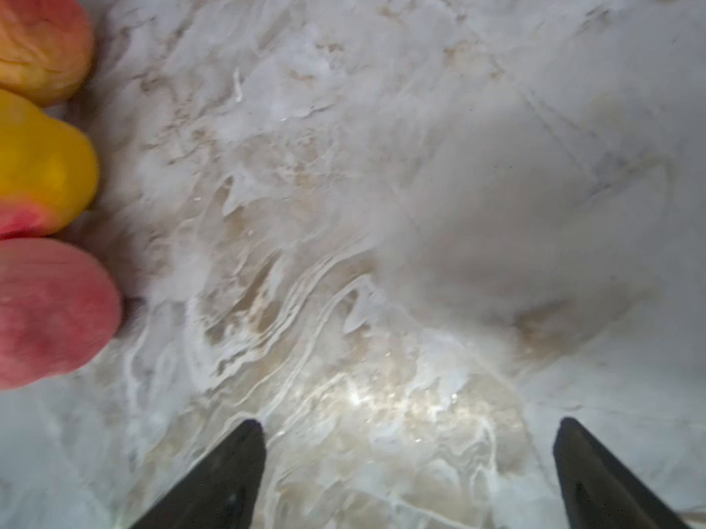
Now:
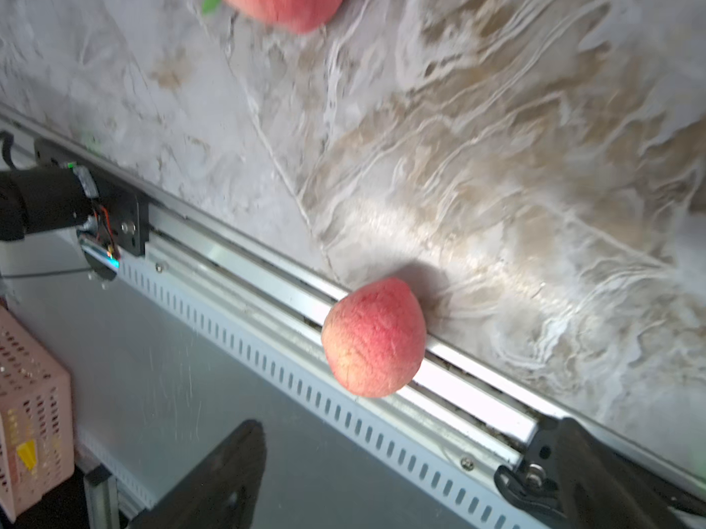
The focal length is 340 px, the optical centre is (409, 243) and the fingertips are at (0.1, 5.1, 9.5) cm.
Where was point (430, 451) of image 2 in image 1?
out of view
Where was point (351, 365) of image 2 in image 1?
out of view
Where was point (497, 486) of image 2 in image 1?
out of view
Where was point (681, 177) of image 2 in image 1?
[477, 438]
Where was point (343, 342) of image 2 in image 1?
out of view
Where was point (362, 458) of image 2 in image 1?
out of view
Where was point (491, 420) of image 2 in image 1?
out of view
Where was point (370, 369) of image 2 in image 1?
out of view
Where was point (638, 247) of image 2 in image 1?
[470, 523]
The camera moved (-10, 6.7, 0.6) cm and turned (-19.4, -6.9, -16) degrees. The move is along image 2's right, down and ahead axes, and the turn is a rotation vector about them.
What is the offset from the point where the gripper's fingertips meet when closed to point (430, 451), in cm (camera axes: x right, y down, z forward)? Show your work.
Match in image 1: out of view, so can't triangulate
Depth ≈ 27.2 cm
Right of the camera ≈ 1.7 cm
Down from the camera ≈ 15.5 cm
From the fingertips = (right, down, depth) - fingertips = (1.7, 15.5, 27.2) - (0.1, 5.1, 9.5) = (1.6, 10.4, 17.7) cm
If I closed now, would that point be between the fingertips? no
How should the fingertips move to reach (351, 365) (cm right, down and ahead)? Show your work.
Match in image 1: out of view, so can't triangulate
Depth ≈ 20.0 cm
Right of the camera ≈ -3.4 cm
Down from the camera ≈ 6.7 cm
From the fingertips = (right, down, depth) - fingertips = (-3.4, 6.7, 20.0) - (0.1, 5.1, 9.5) = (-3.5, 1.6, 10.5) cm
If I closed now, would that point be between the fingertips? no
